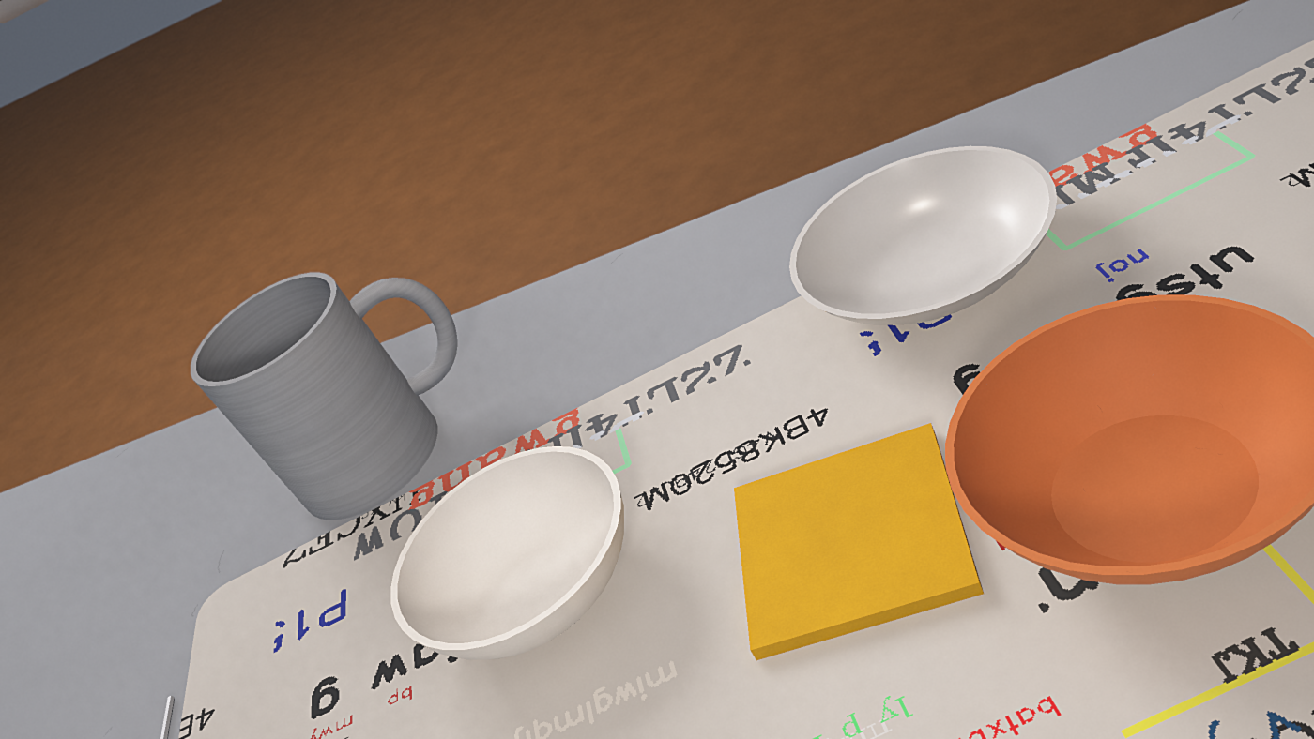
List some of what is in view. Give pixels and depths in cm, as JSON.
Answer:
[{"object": "bowl", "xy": [511, 555], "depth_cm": 51.6}, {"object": "mug", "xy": [326, 389], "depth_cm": 55.7}]

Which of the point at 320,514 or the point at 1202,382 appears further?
the point at 320,514

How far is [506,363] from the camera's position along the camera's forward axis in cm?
64.0

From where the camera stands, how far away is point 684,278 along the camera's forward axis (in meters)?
0.629

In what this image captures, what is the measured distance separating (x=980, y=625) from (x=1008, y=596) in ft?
0.045

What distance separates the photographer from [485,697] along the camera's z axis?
46.7 centimetres

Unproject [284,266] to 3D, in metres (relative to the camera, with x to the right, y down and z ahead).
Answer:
(-0.807, -0.223, 2.651)

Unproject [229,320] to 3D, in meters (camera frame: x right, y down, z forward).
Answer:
(-0.209, -0.024, 0.598)

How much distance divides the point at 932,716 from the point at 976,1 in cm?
206.6

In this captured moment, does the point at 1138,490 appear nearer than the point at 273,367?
Yes

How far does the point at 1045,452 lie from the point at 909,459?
0.051 m

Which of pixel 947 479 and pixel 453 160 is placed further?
pixel 453 160

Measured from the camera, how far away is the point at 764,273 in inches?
23.71

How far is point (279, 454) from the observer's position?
57.2 centimetres

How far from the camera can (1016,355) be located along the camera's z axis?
436mm

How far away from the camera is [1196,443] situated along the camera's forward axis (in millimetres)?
411

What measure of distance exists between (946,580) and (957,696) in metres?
0.041

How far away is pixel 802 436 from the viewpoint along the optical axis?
501 mm
